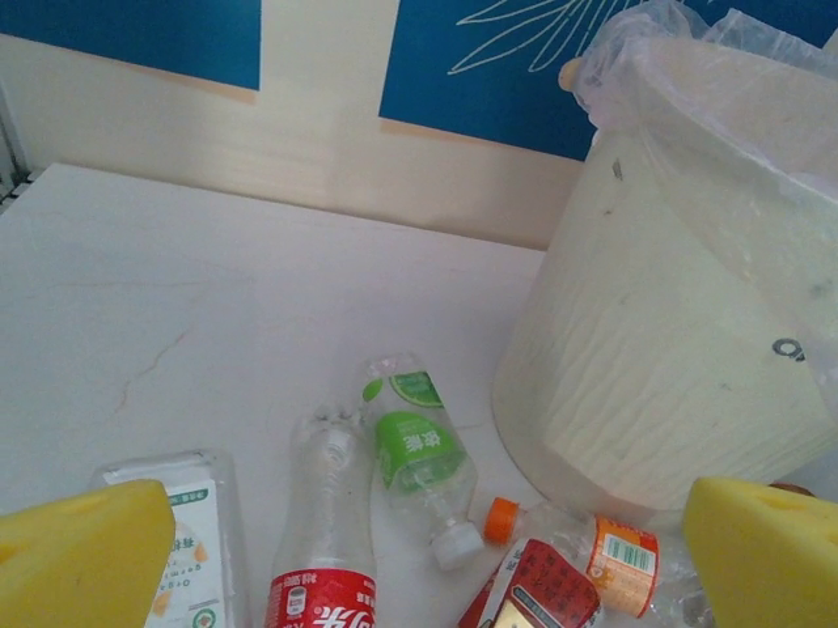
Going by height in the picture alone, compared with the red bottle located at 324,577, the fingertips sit higher.
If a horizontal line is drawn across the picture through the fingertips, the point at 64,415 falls above it.
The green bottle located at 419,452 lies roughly 27.0 cm from the fingertips.
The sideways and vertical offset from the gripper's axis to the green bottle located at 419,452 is 0.3 cm left and 16.9 cm down.
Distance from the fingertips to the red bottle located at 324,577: 22.7 cm.
